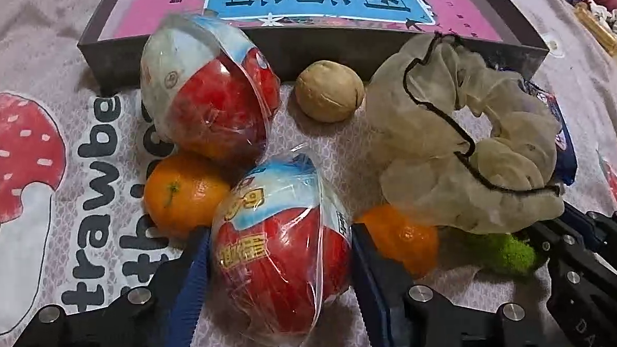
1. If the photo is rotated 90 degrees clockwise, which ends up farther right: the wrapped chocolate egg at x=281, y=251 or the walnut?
The walnut
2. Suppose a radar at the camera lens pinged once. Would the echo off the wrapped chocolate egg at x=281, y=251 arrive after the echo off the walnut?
No
